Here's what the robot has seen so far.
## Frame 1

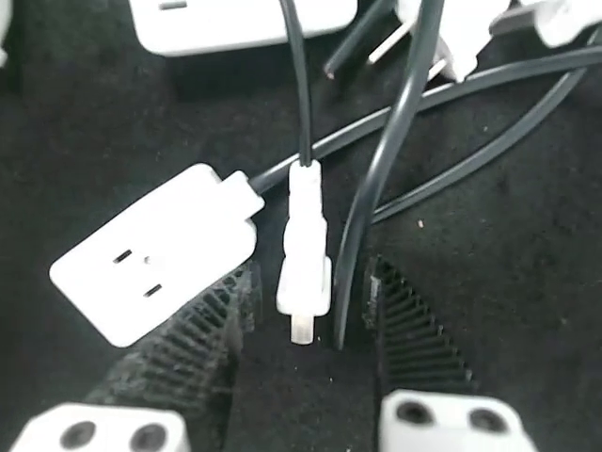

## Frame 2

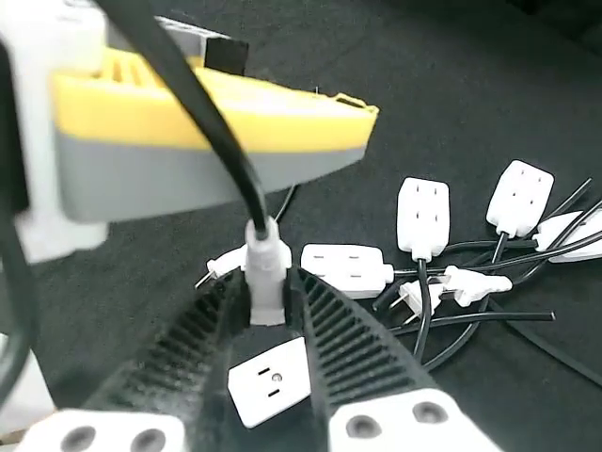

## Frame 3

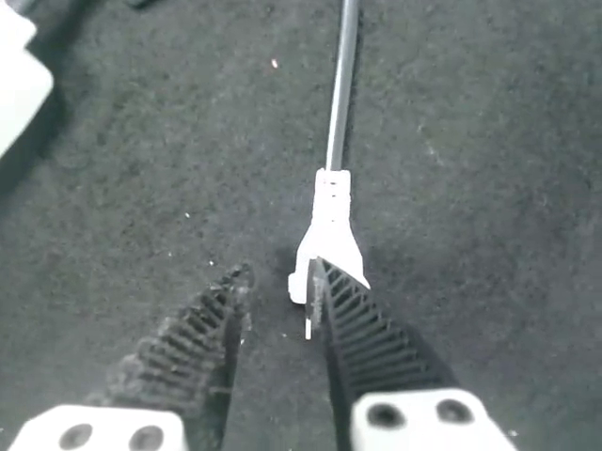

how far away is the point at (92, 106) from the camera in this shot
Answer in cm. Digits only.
11.5

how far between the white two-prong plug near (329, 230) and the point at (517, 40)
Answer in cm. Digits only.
7.1

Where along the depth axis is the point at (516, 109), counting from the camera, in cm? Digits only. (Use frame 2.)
34.3

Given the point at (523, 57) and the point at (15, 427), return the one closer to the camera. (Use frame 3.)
point at (523, 57)

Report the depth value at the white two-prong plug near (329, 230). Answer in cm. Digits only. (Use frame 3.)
12.2

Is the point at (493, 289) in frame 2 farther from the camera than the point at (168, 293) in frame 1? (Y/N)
Y

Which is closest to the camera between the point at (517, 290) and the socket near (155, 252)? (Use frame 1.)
socket near (155, 252)

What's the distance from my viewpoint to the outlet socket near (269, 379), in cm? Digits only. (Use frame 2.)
21.8

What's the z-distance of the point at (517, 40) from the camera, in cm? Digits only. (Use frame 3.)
11.4

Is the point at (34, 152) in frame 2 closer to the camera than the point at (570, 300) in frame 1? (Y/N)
Y

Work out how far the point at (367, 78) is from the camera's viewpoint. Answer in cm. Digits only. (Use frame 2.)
35.2

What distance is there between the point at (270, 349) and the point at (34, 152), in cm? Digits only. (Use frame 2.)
19.7

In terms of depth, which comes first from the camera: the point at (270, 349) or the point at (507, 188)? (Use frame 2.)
point at (270, 349)

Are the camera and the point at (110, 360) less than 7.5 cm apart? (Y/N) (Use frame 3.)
N

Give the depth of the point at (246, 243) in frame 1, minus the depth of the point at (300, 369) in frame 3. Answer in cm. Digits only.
-2.8

